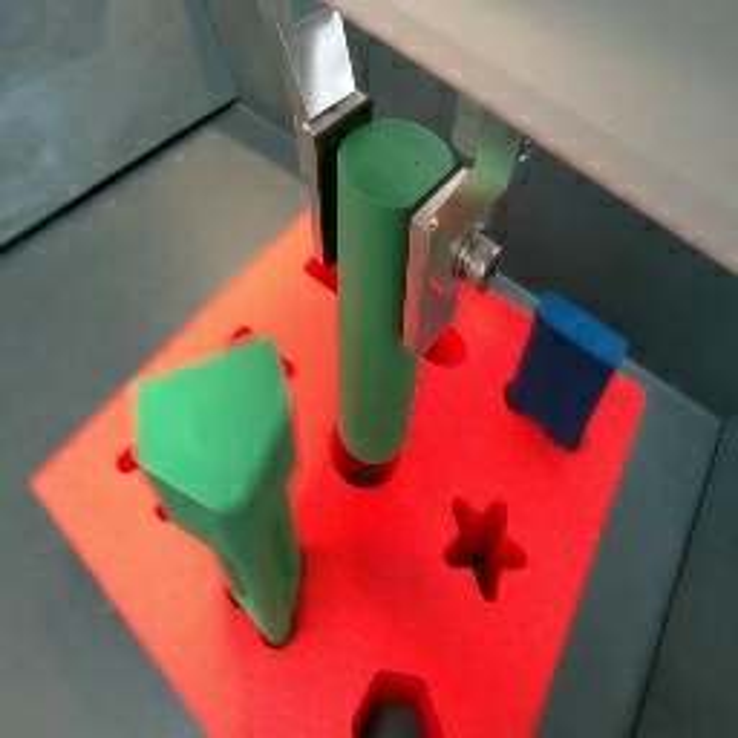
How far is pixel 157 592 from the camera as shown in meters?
0.193

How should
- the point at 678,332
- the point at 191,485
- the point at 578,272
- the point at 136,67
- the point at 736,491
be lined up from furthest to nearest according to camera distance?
the point at 136,67 > the point at 578,272 > the point at 678,332 > the point at 736,491 > the point at 191,485

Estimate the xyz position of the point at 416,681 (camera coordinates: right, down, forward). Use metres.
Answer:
(0.023, 0.095, 0.181)

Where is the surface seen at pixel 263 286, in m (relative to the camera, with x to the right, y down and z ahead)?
(-0.061, -0.039, 0.284)

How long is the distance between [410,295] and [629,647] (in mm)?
201

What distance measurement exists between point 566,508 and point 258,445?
16.4cm

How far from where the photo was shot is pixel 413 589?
0.195m

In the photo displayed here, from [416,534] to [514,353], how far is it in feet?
0.341

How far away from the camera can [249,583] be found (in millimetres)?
144

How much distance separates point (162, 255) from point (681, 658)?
398 millimetres

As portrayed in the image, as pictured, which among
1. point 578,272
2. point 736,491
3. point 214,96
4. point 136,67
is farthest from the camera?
point 214,96

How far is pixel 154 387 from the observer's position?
0.394 feet

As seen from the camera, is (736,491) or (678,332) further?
(678,332)

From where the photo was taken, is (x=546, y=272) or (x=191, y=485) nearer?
(x=191, y=485)

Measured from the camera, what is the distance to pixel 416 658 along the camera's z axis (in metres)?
0.182

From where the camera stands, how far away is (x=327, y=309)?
0.900 ft

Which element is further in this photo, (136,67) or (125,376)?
(136,67)

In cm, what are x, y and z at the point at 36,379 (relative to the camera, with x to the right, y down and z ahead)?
(-22.6, 0.5, 31.1)

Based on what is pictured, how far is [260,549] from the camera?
5.06 inches

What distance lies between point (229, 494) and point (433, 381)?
161 mm

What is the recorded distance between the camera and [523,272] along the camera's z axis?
0.346 m

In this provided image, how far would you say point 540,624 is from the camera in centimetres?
18.8

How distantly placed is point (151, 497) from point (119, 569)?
0.027m
